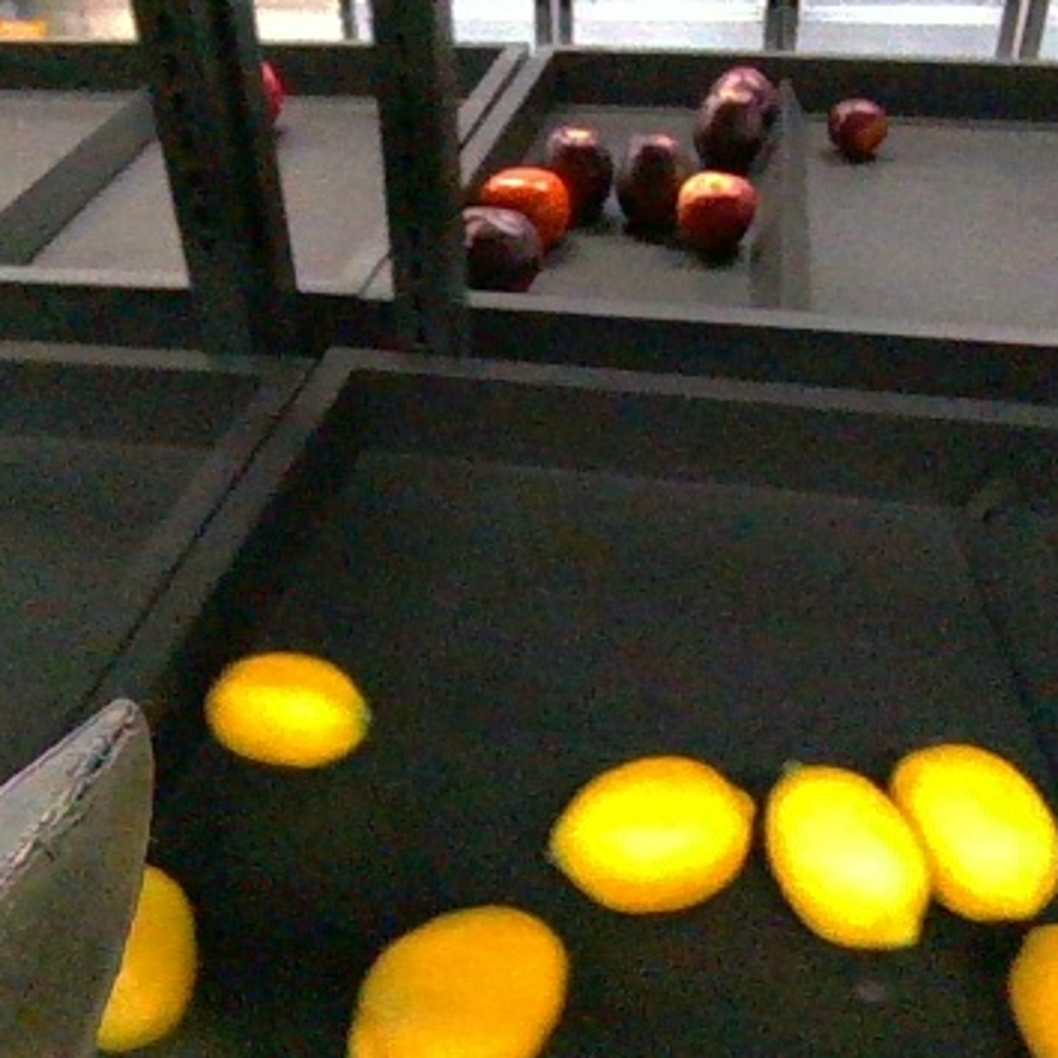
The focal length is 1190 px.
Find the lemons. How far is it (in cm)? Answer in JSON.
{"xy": [653, 835], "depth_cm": 51.5}
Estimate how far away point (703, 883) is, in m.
0.519
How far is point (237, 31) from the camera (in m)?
0.770
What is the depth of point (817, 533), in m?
0.793
